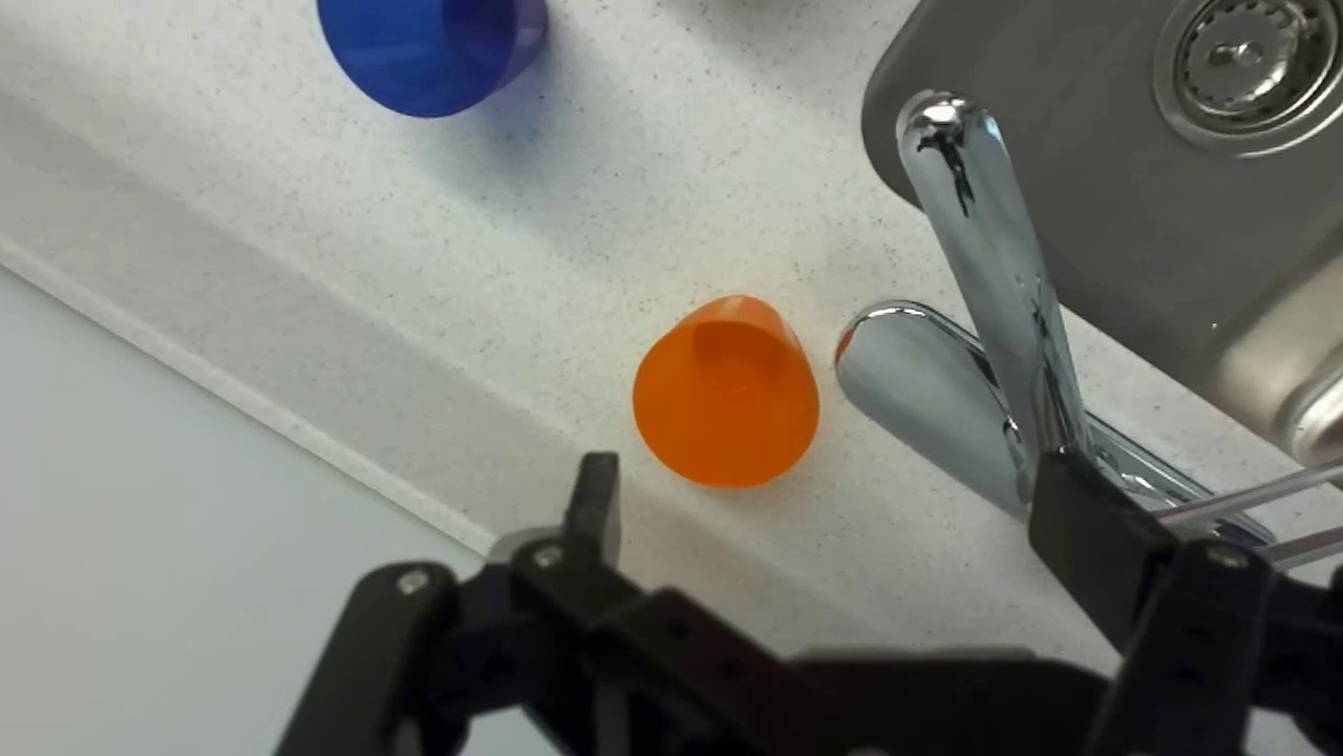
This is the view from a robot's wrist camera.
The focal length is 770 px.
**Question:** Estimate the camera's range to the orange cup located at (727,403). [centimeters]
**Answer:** Looks like 37.6 cm.

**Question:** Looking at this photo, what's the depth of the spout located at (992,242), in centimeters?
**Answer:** About 22.2 cm from the camera.

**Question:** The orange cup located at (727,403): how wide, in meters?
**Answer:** I'd put it at 0.080 m.

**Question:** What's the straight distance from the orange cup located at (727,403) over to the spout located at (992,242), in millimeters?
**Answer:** I get 175 mm.

